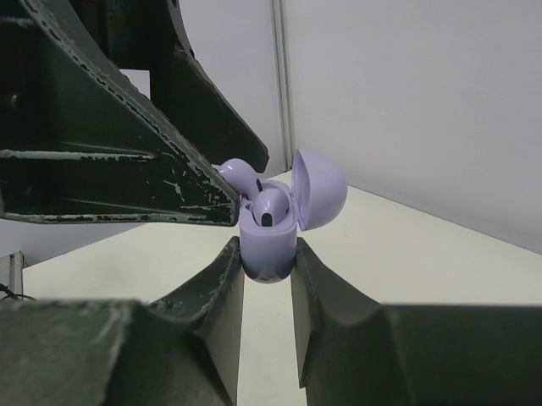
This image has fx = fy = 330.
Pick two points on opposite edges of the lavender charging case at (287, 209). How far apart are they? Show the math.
Physical size ~ 4.8 cm
Edge pixels: (243, 264), (329, 159)
Size in the image = sqrt((329 - 243)**2 + (264 - 159)**2) = 136 px
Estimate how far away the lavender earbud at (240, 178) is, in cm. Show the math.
Physical size ~ 1.1 cm
Edge pixels: (232, 187), (252, 167)
Size in the image = sqrt((252 - 232)**2 + (187 - 167)**2) = 28 px
Distance from the camera = focal length * physical size / size in the image = 330 * 1.1 / 28 = 13.0 cm
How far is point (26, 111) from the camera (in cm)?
10.9
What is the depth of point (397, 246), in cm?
58.0
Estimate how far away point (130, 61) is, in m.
0.18
